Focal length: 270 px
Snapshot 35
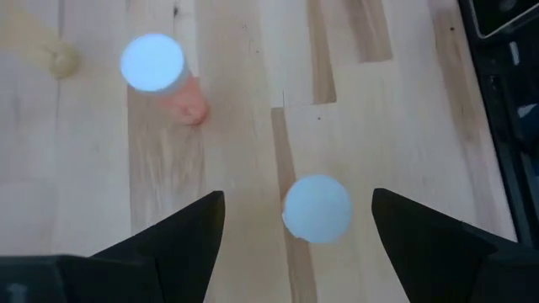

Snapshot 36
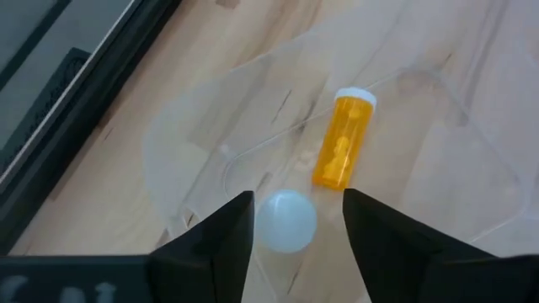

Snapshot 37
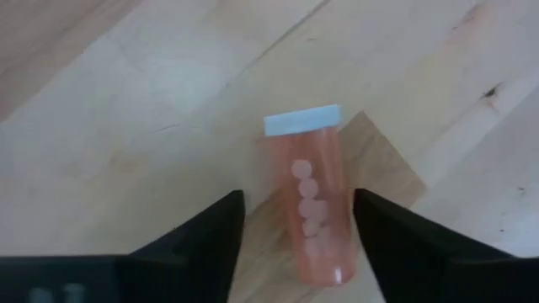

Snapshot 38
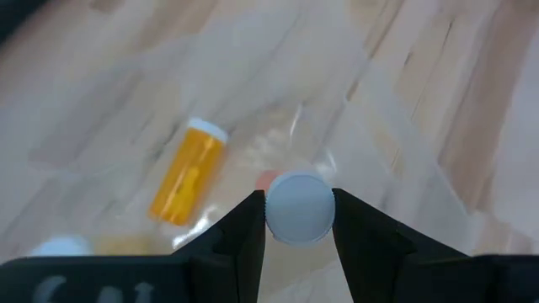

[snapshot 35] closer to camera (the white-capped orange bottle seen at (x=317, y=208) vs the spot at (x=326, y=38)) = white-capped orange bottle seen at (x=317, y=208)
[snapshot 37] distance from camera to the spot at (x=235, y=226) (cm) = 9.2
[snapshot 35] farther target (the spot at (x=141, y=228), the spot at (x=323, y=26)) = spot at (x=323, y=26)
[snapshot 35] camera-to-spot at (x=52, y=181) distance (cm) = 16.5
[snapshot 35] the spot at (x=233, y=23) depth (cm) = 18.6
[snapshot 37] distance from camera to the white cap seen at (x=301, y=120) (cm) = 9.6
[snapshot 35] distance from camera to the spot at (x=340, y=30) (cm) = 18.8
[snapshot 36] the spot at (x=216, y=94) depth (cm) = 21.1
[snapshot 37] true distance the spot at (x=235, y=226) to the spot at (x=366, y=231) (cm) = 4.4
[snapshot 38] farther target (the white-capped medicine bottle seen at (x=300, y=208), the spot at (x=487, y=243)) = spot at (x=487, y=243)
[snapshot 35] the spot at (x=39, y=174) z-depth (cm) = 16.5
